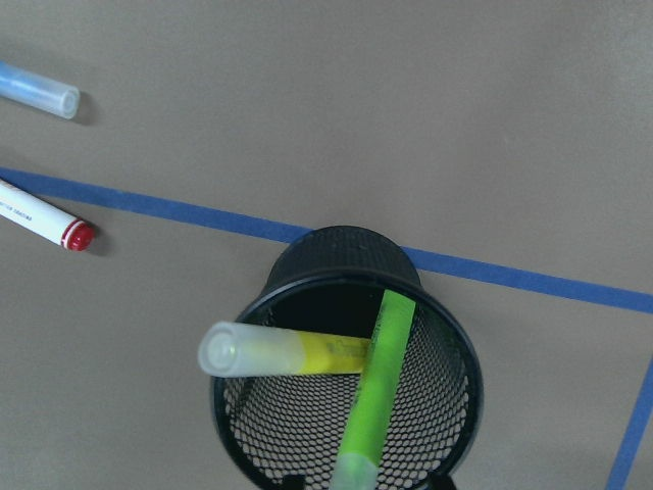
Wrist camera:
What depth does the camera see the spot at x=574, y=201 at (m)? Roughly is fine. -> The depth is 0.23 m.
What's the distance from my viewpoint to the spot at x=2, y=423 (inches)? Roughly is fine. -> It's 11 in away.
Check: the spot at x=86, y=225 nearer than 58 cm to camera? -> Yes.
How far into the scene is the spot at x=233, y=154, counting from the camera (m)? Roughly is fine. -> I'd estimate 0.23 m.
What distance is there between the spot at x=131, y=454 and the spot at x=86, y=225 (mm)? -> It comes to 135 mm.
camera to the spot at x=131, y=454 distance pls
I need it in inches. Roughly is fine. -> Roughly 11 in.
